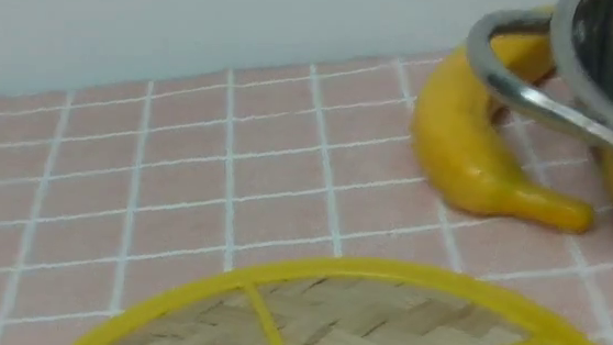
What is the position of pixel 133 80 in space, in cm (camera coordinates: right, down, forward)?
(-9.9, -5.3, 56.9)

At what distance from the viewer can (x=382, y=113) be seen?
509 millimetres

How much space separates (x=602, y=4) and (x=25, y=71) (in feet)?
1.012

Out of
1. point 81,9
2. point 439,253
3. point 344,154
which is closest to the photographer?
point 439,253

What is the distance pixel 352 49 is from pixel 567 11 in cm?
16.3

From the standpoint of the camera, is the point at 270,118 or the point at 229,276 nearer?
the point at 229,276

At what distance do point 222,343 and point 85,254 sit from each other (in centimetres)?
10.8

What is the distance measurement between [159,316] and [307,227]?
90 millimetres

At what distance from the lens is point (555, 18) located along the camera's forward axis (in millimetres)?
422

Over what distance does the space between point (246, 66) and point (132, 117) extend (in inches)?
3.11

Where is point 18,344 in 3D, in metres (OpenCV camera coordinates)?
(-0.111, 0.066, 0.372)

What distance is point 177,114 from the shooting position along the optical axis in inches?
20.59

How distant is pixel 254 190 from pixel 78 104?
5.45 inches

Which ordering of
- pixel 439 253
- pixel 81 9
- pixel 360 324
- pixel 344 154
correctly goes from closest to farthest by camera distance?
pixel 360 324, pixel 439 253, pixel 344 154, pixel 81 9

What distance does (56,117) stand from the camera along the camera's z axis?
52.9 centimetres

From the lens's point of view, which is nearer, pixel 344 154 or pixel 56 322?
pixel 56 322

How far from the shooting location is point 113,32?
1.818ft

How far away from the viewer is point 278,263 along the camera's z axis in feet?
1.287

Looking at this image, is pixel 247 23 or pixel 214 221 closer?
pixel 214 221

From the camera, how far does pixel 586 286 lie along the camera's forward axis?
388 millimetres

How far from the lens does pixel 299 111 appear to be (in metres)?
0.517

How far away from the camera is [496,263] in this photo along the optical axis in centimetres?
40.2

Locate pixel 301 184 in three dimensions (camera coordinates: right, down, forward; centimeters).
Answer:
(-0.2, 0.5, 46.0)
